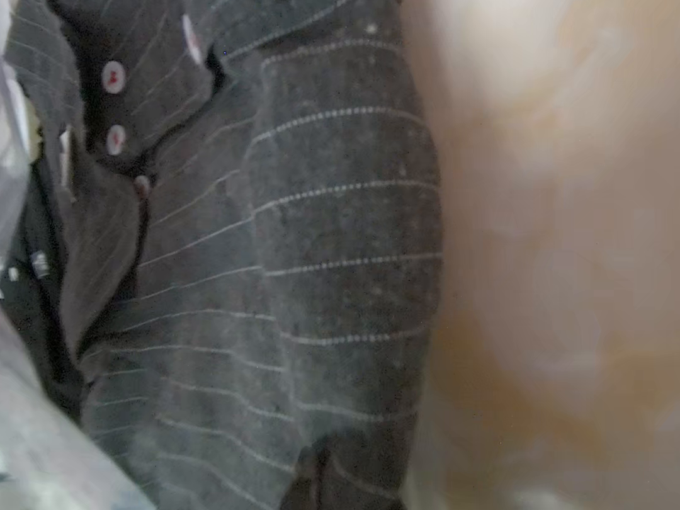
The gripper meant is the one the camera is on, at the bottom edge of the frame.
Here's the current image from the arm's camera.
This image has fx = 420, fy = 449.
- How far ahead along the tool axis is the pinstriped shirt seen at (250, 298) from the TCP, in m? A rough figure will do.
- 0.04 m
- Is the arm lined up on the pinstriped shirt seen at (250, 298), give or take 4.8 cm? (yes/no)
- yes
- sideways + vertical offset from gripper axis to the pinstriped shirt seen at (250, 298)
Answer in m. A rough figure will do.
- left 0.02 m; up 0.02 m
